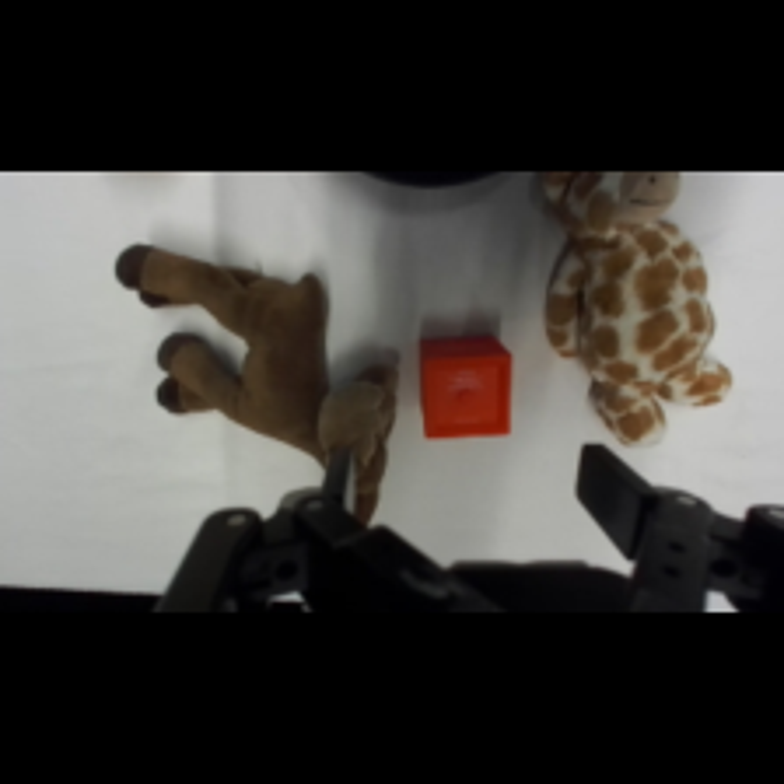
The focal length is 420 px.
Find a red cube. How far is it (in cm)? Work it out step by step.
Pixel: (467, 386)
Edges: (421, 385), (509, 385)
Size in pixels = 509 - 421 = 88 px
Actual size ≈ 5.7 cm
Depth = focal length * actual size / size in pixels = 420 * 5.7 / 88 = 27.2 cm
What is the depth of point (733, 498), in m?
0.353
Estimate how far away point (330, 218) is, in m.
0.289
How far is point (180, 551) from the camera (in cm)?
38.9
